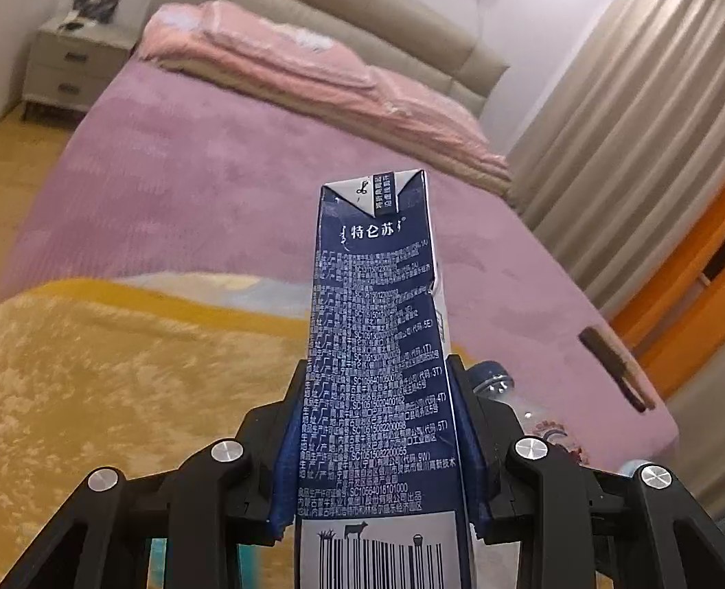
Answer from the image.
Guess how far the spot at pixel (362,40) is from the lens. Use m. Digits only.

1.74

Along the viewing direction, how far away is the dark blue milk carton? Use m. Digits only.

0.11

